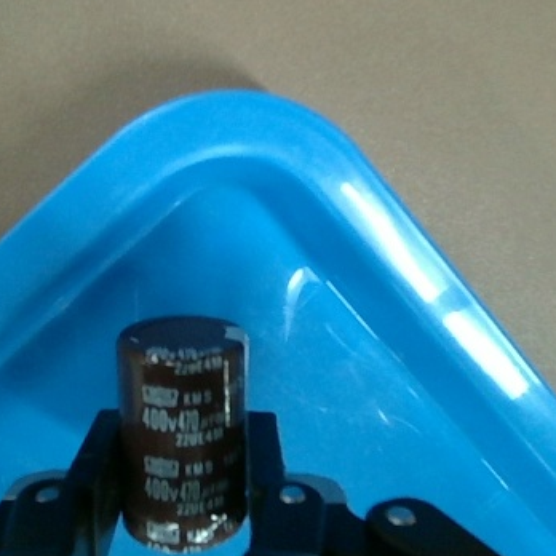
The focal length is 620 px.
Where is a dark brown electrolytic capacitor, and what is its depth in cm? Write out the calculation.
Position in the image: (181, 363)
Edges: (182, 317), (182, 552)
Apparent span = 552 - 317 = 235 px
Physical span ~ 5.0 cm
Distance from the camera = focal length * physical span / apparent span = 620 * 5.0 / 235 = 13.2 cm
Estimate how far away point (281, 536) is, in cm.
10.4
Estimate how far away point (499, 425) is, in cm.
16.1
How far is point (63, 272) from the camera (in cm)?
12.9
